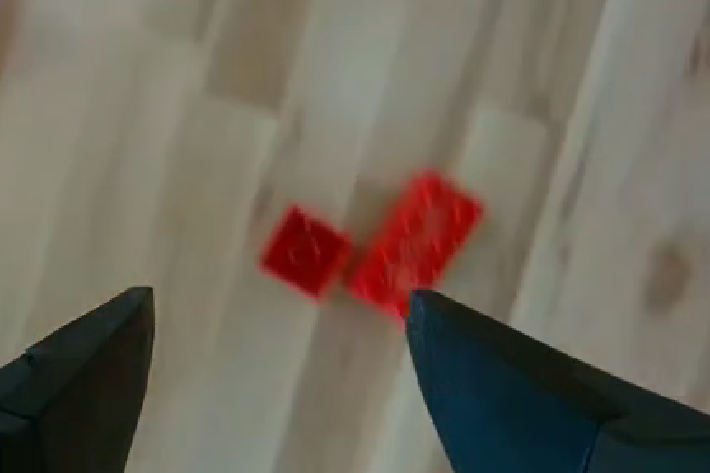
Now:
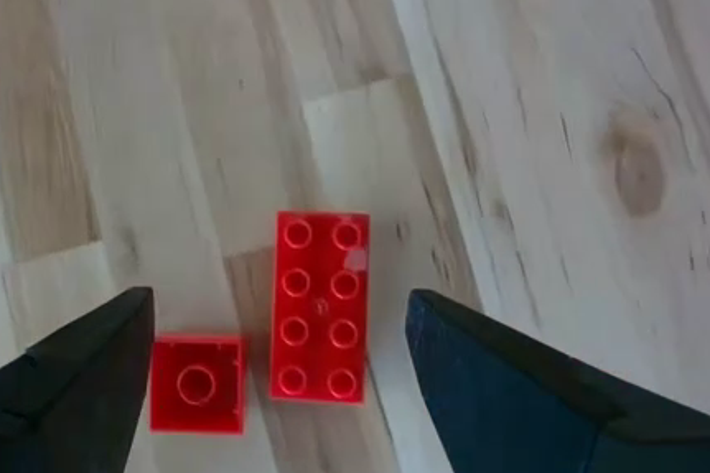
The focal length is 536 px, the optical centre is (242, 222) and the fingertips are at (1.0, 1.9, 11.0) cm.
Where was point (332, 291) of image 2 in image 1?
[432, 241]
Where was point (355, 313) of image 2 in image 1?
[437, 265]
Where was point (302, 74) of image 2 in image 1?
[489, 84]
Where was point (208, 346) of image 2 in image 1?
[327, 232]
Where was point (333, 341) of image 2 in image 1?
[414, 274]
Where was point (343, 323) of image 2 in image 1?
[427, 267]
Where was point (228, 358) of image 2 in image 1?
[334, 247]
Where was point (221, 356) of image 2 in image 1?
[331, 243]
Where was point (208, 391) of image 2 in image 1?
[311, 260]
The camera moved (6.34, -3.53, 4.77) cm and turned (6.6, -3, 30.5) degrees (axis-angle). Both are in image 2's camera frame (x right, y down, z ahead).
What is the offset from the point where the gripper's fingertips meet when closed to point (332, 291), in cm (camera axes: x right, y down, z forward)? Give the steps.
Same point in image 1: (432, 241)
Lens distortion: small
Without the rotation = (432, 241) rotated by (-6.6, 3, -30.5) degrees = (462, 192)
Shift in x = 462 - 332 = 130 px
Pixels from centre = 462 - 242 = 220 px
Depth = (focal length · move right - pixels from centre · move ahead) / shift = (536 · 6.34 - 220 · 4.77) / 130 = (3398.24 - 1049.4) / 130 = 2348.84 / 130 = 18.1 cm
Right of the camera = (x - centre x) · depth / focal length = (332 - 242) · 18.1 / 536 = 3.0 cm
Down from the camera = (y - centre y) · depth / focal length = (291 - 222) · 18.1 / 536 = 2.3 cm
From the fingertips = (right, down, depth) - fingertips = (3.0, 2.3, 18.1) - (1.0, 1.9, 11.0) = (2.0, 0.4, 7.1) cm
Between the fingers? no
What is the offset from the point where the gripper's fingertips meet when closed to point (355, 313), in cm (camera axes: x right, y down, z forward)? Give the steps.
Same point in image 1: (437, 265)
Lens distortion: small
Without the rotation = (437, 265) rotated by (-6.6, 3, -30.5) degrees = (480, 211)
Shift in x = 480 - 355 = 125 px
Pixels from centre = 480 - 242 = 238 px
Depth = (focal length · move right - pixels from centre · move ahead) / shift = (536 · 6.34 - 238 · 4.77) / 125 = (3398.24 - 1135.26) / 125 = 2262.98 / 125 = 18.1 cm
Right of the camera = (x - centre x) · depth / focal length = (355 - 242) · 18.1 / 536 = 3.8 cm
Down from the camera = (y - centre y) · depth / focal length = (313 - 222) · 18.1 / 536 = 3.1 cm
From the fingertips = (right, down, depth) - fingertips = (3.8, 3.1, 18.1) - (1.0, 1.9, 11.0) = (2.8, 1.2, 7.1) cm
Between the fingers? no
